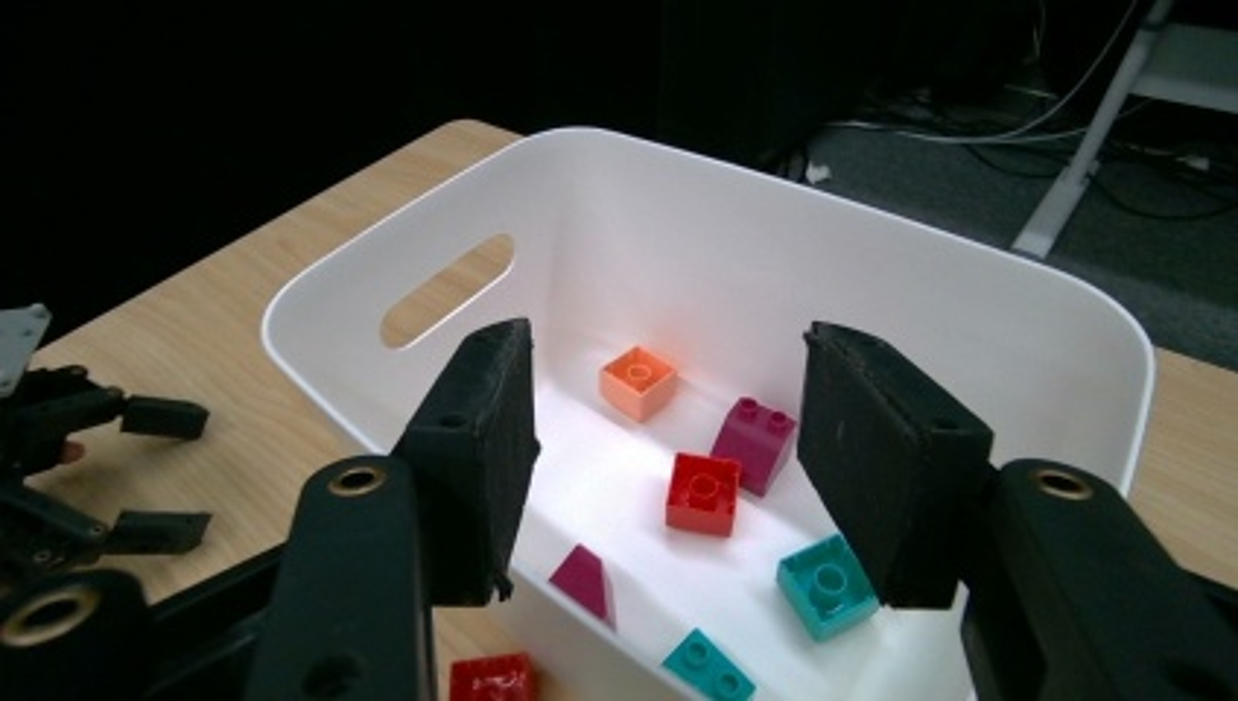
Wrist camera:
The physical width of the toy brick @ (702, 492) comes out to 32 millimetres.
